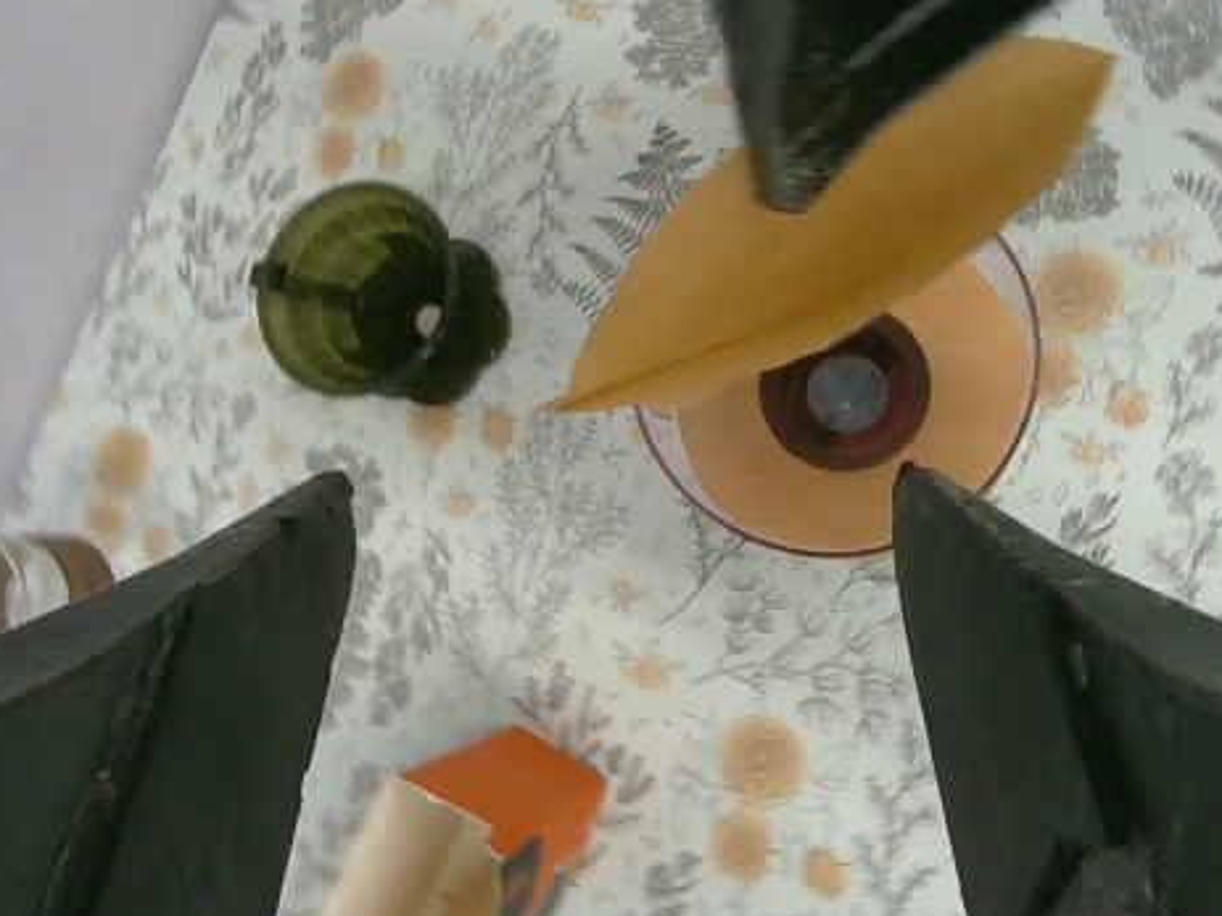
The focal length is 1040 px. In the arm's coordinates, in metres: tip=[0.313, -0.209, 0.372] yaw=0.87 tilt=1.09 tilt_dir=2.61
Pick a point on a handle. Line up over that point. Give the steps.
Handle: pixel (270, 275)
Where the gripper would land: (828, 536)
Error right in the image ~ -0.274 m
Error up in the image ~ 0.131 m
Image right, in the arm's axes = (cos(yaw), sin(yaw)) = (cos(0.87), sin(0.87)) = (0.645, 0.764)
Image up, in the arm's axes = (-sin(yaw), cos(yaw)) = (-0.764, 0.645)
Move = error right * image right + error up * image up = -0.274 * (0.645, 0.764) + 0.131 * (-0.764, 0.645) = (-0.277, -0.125) m
Goal = tip + move = (0.313, -0.209) + (-0.277, -0.125) = (0.036, -0.334) m
Length of the move = sqrt((-0.277)**2 + (-0.125)**2) = 0.304 m
Already lined up (within 0.02 m)? 0.304 >= 0.02, so no
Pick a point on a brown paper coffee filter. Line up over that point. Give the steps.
Brown paper coffee filter: pixel (830, 241)
Where the gripper would land: (828, 536)
Error right in the image ~ 0.023 m
Error up in the image ~ 0.059 m
Image right, in the arm's axes = (cos(yaw), sin(yaw)) = (cos(0.87), sin(0.87)) = (0.645, 0.764)
Image up, in the arm's axes = (-sin(yaw), cos(yaw)) = (-0.764, 0.645)
Move = error right * image right + error up * image up = 0.023 * (0.645, 0.764) + 0.059 * (-0.764, 0.645) = (-0.030, 0.056) m
Goal = tip + move = (0.313, -0.209) + (-0.030, 0.056) = (0.283, -0.153) m
Length of the move = sqrt((-0.030)**2 + 0.056**2) = 0.064 m
Already lined up (within 0.02 m)? 0.064 >= 0.02, so no
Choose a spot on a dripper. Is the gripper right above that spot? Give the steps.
Dripper: pixel (935, 389)
Where the gripper would land: (828, 536)
Error right in the image ~ 0.039 m
Error up in the image ~ 0.049 m
Image right, in the arm's axes = (cos(yaw), sin(yaw)) = (cos(0.87), sin(0.87)) = (0.645, 0.764)
Image up, in the arm's axes = (-sin(yaw), cos(yaw)) = (-0.764, 0.645)
Move = error right * image right + error up * image up = 0.039 * (0.645, 0.764) + 0.049 * (-0.764, 0.645) = (-0.012, 0.061) m
Goal = tip + move = (0.313, -0.209) + (-0.012, 0.061) = (0.301, -0.148) m
Length of the move = sqrt((-0.012)**2 + 0.061**2) = 0.062 m
Lined up (within 0.02 m)? 0.062 >= 0.02, so no
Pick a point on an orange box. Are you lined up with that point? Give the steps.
Orange box: pixel (492, 819)
Where the gripper would land: (828, 536)
Error right in the image ~ -0.137 m
Error up in the image ~ -0.106 m
Image right, in the arm's axes = (cos(yaw), sin(yaw)) = (cos(0.87), sin(0.87)) = (0.645, 0.764)
Image up, in the arm's axes = (-sin(yaw), cos(yaw)) = (-0.764, 0.645)
Move = error right * image right + error up * image up = -0.137 * (0.645, 0.764) + (-0.106) * (-0.764, 0.645) = (-0.007, -0.173) m
Goal = tip + move = (0.313, -0.209) + (-0.007, -0.173) = (0.306, -0.382) m
Length of the move = sqrt((-0.007)**2 + (-0.173)**2) = 0.173 m
Lined up (within 0.02 m)? 0.173 >= 0.02, so no
